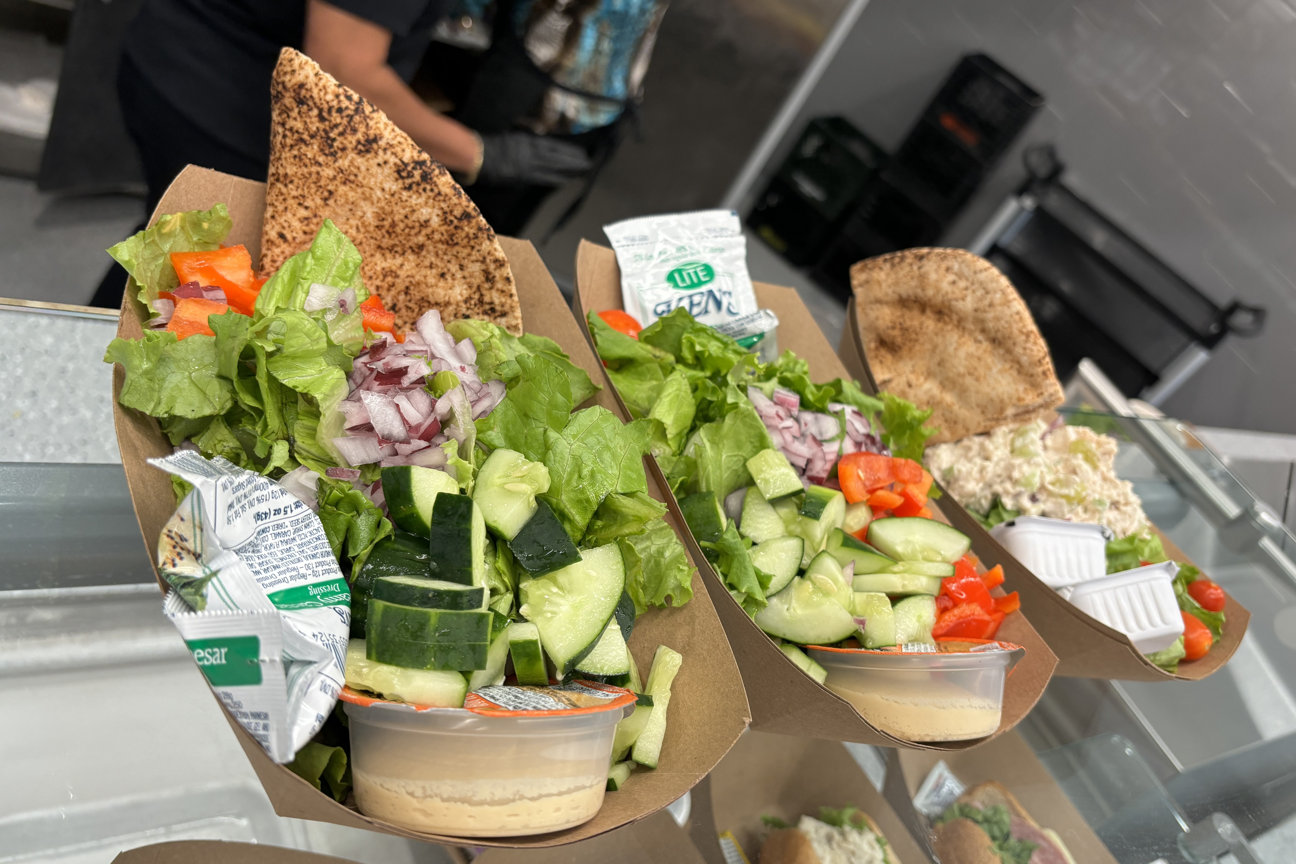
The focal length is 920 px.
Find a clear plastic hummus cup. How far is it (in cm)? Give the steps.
Location: (486, 759)
Edges: (351, 770), (611, 746)
Apparent size = sqrt((611 - 351)**2 + (770 - 746)**2) = 261 px
Real size ~ 6.1 cm
Distance = focal length * real size / apparent size = 920 * 6.1 / 261 = 21.5 cm
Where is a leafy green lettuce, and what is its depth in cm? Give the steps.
Location: (166, 242)
Edges: (131, 276), (224, 207)
Apparent size = sqrt((224 - 131)**2 + (276 - 207)**2) = 116 px
Real size ~ 3.6 cm
Distance = focal length * real size / apparent size = 920 * 3.6 / 116 = 28.6 cm
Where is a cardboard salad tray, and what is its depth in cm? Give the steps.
Location: (673, 627)
Edges: (154, 218), (694, 783)
Apparent size = sqrt((694 - 154)**2 + (783 - 218)**2) = 782 px
Real size ~ 22.5 cm
Distance = focal length * real size / apparent size = 920 * 22.5 / 782 = 26.5 cm
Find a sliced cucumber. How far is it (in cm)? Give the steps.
Location: (576, 604)
Edges: (546, 653), (613, 543)
Apparent size = sqrt((613 - 546)**2 + (653 - 543)**2) = 129 px
Real size ~ 3.6 cm
Distance = focal length * real size / apparent size = 920 * 3.6 / 129 = 25.7 cm
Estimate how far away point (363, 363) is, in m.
0.281
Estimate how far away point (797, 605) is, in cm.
30.9
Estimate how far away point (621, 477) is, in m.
0.280
